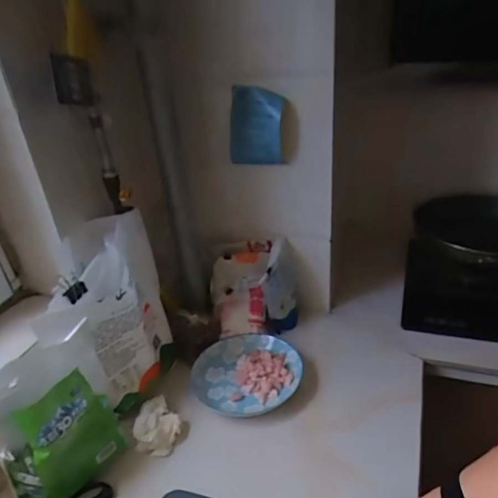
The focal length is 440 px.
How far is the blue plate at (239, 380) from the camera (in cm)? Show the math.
Edge pixels: (190, 375), (302, 375)
Real span ≈ 20.5 cm
Span in the image = 302 − 190 = 112 px
Depth = focal length × real span / span in the image = 440 × 20.5 / 112 = 80.5 cm
